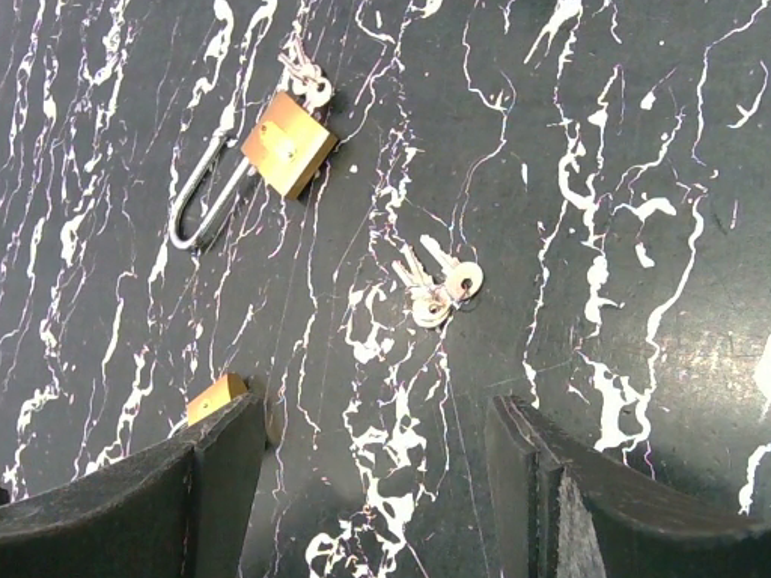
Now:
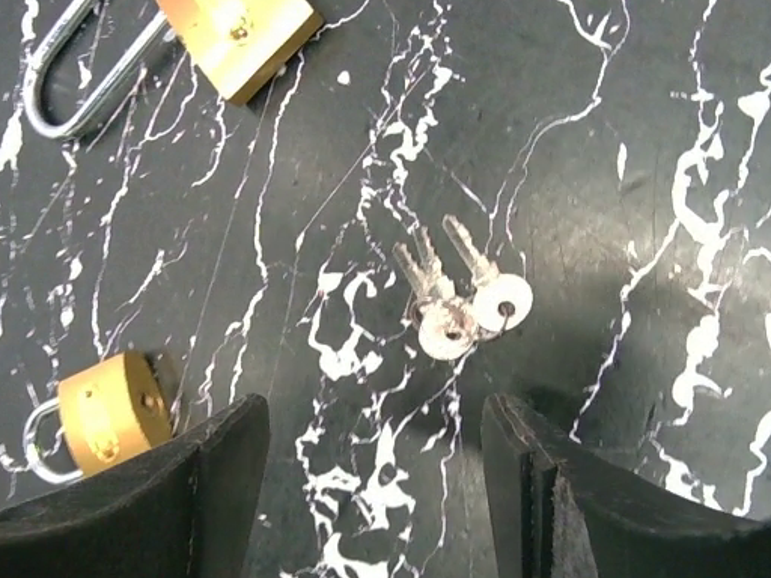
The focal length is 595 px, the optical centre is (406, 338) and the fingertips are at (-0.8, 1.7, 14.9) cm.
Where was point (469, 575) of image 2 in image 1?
[469, 488]
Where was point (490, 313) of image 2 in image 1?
[456, 289]
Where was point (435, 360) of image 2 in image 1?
[426, 330]
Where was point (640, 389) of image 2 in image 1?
[564, 317]
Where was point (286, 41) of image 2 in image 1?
[317, 152]
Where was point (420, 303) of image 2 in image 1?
[411, 293]
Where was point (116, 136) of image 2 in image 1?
[223, 240]
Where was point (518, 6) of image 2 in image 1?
[450, 101]
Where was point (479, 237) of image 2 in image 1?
[444, 243]
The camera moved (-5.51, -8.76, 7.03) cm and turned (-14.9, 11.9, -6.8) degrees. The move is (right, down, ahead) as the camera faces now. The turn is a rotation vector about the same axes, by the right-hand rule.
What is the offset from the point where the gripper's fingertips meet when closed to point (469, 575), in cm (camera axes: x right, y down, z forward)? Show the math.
In image 1: (469, 488)
Lens distortion: small
With the camera's turn undone = (469, 488) rotated by (14.9, -11.9, 6.8) degrees = (336, 329)
Disparity in y = 329 - 575 = -246 px
Pixels from centre = 329 - 338 = -9 px
Depth = (focal length * move down - pixels from centre * move ahead) / disparity = (595 * (-8.76) - (-9) * 7.03) / (-246) = (-5212.2 - (-63.27)) / (-246) = -5148.93 / (-246) = 20.9 cm
Right of the camera = (x - centre x) * depth / focal length = (469 - 406) * 20.9 / 595 = 2.2 cm
Down from the camera = (y - centre y) * depth / focal length = (575 - 338) * 20.9 / 595 = 8.3 cm
Offset = (right, down, depth) - fingertips = (2.2, 8.3, 20.9) - (-0.8, 1.7, 14.9) = (3.0, 6.6, 6.0) cm
Between the fingers? no
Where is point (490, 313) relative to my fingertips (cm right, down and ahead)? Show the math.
In image 1: (456, 289)
Lens distortion: small
With the camera's turn undone = (456, 289) rotated by (14.9, -11.9, 6.8) degrees = (346, 125)
Disparity in y = 125 - 313 = -188 px
Pixels from centre = 125 - 338 = -213 px
Depth = (focal length * move down - pixels from centre * move ahead) / disparity = (595 * (-8.76) - (-213) * 7.03) / (-188) = (-5212.2 - (-1497.39)) / (-188) = -3714.81 / (-188) = 19.8 cm
Right of the camera = (x - centre x) * depth / focal length = (490 - 406) * 19.8 / 595 = 2.8 cm
Down from the camera = (y - centre y) * depth / focal length = (313 - 338) * 19.8 / 595 = -0.8 cm
Offset = (right, down, depth) - fingertips = (2.8, -0.8, 19.8) - (-0.8, 1.7, 14.9) = (3.6, -2.5, 4.9) cm
Between the fingers? no
